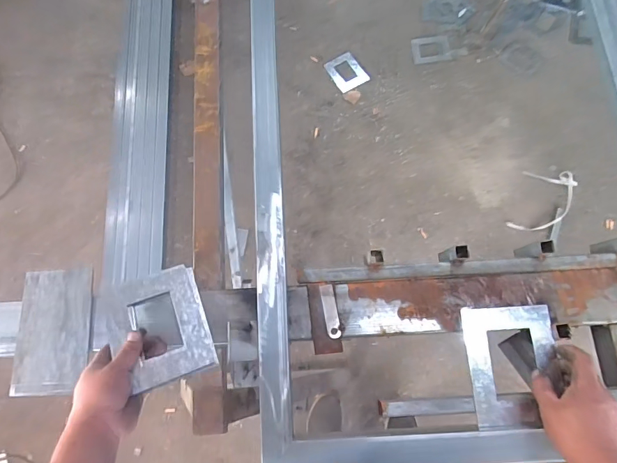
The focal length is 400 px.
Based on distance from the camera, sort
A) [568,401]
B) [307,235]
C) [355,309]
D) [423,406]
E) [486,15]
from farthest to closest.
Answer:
[486,15]
[307,235]
[355,309]
[423,406]
[568,401]

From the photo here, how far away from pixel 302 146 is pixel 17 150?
118.4 centimetres

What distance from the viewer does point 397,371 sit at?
1.416m

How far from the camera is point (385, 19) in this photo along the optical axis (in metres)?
1.717

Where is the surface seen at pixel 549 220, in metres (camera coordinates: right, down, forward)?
(0.899, -0.040, 1.516)

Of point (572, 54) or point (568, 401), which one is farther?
point (572, 54)

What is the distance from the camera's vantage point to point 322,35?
1.747 metres

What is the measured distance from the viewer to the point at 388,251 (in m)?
1.504

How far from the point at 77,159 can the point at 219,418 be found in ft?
4.657

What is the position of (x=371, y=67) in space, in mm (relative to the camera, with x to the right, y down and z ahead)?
(263, -686, 1701)

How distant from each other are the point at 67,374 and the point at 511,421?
608 millimetres

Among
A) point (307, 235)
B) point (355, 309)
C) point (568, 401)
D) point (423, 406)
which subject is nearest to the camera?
point (568, 401)

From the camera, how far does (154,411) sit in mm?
1340

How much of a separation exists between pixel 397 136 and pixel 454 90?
1.131 ft

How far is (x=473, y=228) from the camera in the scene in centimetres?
155.4

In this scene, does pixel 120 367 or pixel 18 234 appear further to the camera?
pixel 18 234

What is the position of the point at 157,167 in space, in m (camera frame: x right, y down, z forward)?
(-0.590, -0.249, 1.579)

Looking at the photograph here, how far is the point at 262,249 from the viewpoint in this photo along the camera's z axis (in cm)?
56.9

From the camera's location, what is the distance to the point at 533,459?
0.497 m

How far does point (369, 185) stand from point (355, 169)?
0.276 ft

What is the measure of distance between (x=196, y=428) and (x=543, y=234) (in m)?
1.372

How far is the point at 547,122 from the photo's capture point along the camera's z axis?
5.328ft

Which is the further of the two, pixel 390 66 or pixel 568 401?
pixel 390 66
